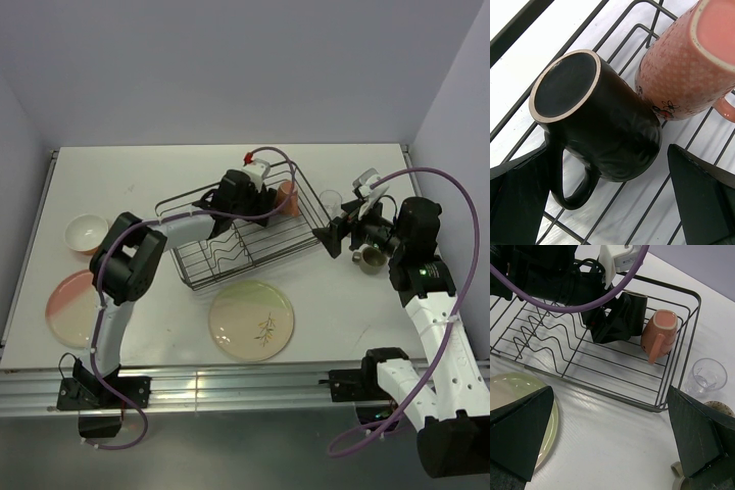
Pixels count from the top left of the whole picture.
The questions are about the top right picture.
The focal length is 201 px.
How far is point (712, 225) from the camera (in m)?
0.078
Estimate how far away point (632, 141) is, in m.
0.124
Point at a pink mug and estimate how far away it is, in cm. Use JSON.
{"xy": [703, 61], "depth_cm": 10.3}
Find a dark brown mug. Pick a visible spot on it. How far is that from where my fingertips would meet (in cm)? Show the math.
Where the fingertips would meet: pixel (612, 147), depth ≈ 14.9 cm
Dark brown mug: pixel (595, 117), depth ≈ 10.3 cm
Ahead = object depth - fingertip depth = 10.3 - 14.9 = -4.6 cm
Right of the fingertips ≈ -0.7 cm
Down from the fingertips ≈ -2.1 cm
Straight-line distance = √(ahead² + right² + down²) = √((-4.6)² + (-0.7)² + (-2.1)²) = 5.1 cm
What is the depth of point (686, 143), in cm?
20.5
